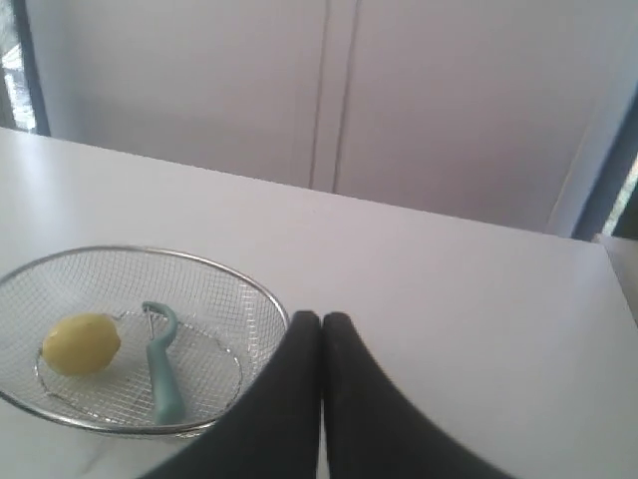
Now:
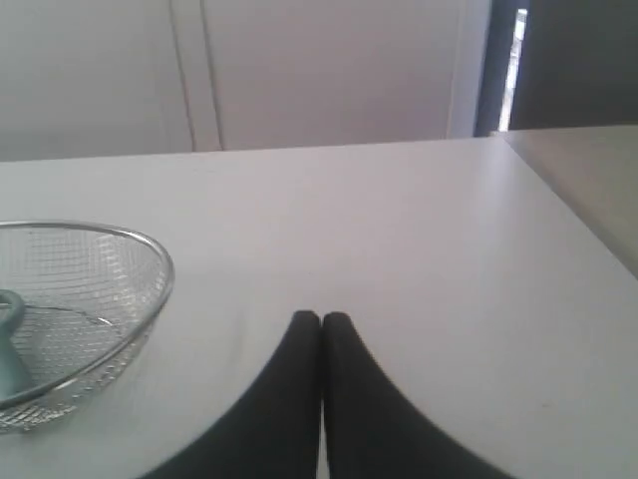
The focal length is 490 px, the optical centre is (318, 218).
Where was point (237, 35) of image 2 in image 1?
[378, 77]
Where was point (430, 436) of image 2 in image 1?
on the gripper
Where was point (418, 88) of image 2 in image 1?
[540, 158]
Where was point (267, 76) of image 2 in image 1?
[396, 118]
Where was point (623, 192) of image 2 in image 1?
out of view
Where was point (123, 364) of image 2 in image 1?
hidden
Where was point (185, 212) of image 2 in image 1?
[303, 260]
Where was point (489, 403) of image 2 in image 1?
out of view
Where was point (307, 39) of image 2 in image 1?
[442, 93]
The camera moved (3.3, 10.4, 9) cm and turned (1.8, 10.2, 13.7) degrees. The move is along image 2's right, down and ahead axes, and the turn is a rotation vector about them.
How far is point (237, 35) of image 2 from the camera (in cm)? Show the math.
In image 1: (378, 77)
Lens distortion: small
Corrected for the turn = (378, 77) rotated by (-1.8, -10.2, -13.7) degrees = (258, 94)
Disparity in y = 94 − 35 = 59 px
Pixels from centre = 94 − 218 = -124 px
Depth = (focal length × move down − pixels from centre × move ahead) ÷ disparity = (490 × 10.4 − (-124) × 9) ÷ 59 = (5096 − (-1116)) ÷ 59 = 6212 ÷ 59 = 105.3 cm
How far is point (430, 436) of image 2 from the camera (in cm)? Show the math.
In image 1: it moves with the camera, so can't triangulate
Depth ≈ 6.8 cm
